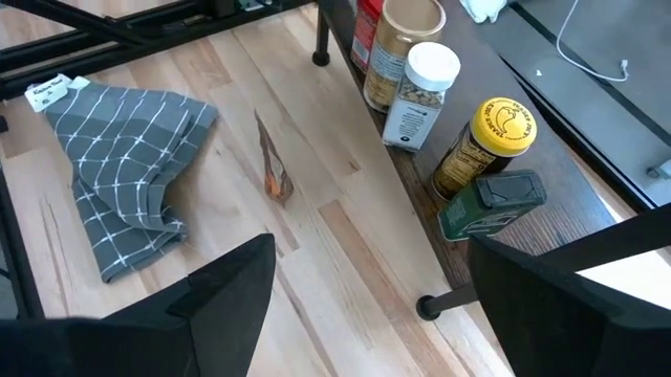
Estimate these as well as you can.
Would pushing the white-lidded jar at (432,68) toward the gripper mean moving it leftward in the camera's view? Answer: Yes.
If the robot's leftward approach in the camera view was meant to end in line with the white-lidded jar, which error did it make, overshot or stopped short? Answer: Overshot.
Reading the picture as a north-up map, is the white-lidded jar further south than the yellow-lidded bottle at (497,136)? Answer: No.
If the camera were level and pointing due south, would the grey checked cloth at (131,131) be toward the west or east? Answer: East.
